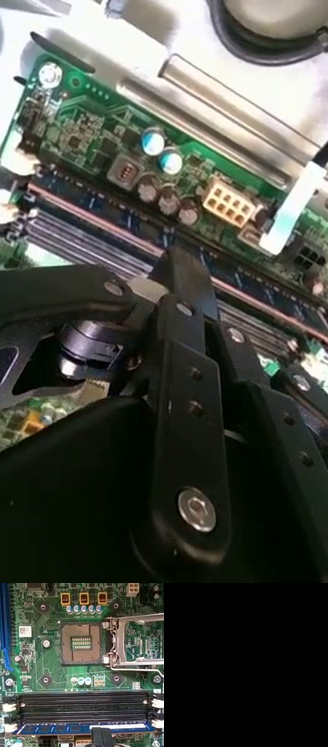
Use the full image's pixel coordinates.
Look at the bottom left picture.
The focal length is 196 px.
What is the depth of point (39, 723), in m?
0.20
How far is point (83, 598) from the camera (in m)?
0.20
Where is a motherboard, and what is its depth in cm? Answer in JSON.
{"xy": [52, 666], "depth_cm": 20.6}
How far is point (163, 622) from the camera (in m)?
0.19
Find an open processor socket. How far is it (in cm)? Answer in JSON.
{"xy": [79, 644], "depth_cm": 20.3}
